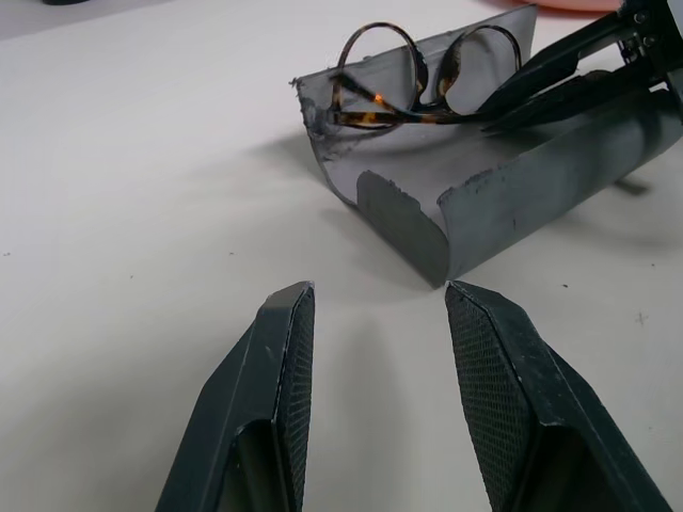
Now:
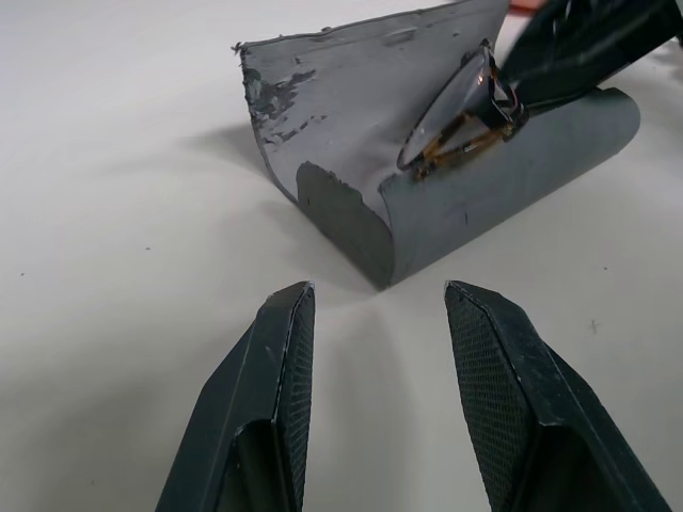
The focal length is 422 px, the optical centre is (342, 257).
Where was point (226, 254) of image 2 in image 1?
[294, 257]
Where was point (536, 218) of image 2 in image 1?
[584, 217]
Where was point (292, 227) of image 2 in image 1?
[351, 231]
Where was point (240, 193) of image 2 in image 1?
[303, 201]
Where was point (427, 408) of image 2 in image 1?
hidden
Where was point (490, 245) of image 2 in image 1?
[538, 244]
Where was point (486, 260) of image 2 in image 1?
[533, 259]
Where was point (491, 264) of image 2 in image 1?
[539, 262]
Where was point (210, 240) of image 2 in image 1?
[279, 244]
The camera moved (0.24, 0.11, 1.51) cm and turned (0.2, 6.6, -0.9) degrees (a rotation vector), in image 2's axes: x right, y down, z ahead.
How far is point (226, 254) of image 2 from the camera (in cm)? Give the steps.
Same point in image 1: (294, 257)
Lens distortion: small
With the camera's turn undone = (294, 257) rotated by (-0.2, -6.6, 0.9) degrees = (244, 257)
Disparity in x = 244 − 226 = 18 px
Pixels from centre = 244 − 342 = -98 px
Depth = (focal length × move right − pixels from centre × move ahead) ÷ disparity = (422 × 0.24 − (-98) × 1.51) ÷ 18 = (101.28 − (-147.98)) ÷ 18 = 249.26 ÷ 18 = 13.8 cm
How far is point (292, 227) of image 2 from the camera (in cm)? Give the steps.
Same point in image 1: (351, 231)
Lens distortion: small
With the camera's turn undone = (351, 231) rotated by (-0.2, -6.6, 0.9) degrees = (303, 232)
Disparity in x = 303 − 292 = 11 px
Pixels from centre = 303 − 342 = -39 px
Depth = (focal length × move right − pixels from centre × move ahead) ÷ disparity = (422 × 0.24 − (-39) × 1.51) ÷ 11 = (101.28 − (-58.89)) ÷ 11 = 160.17 ÷ 11 = 14.6 cm
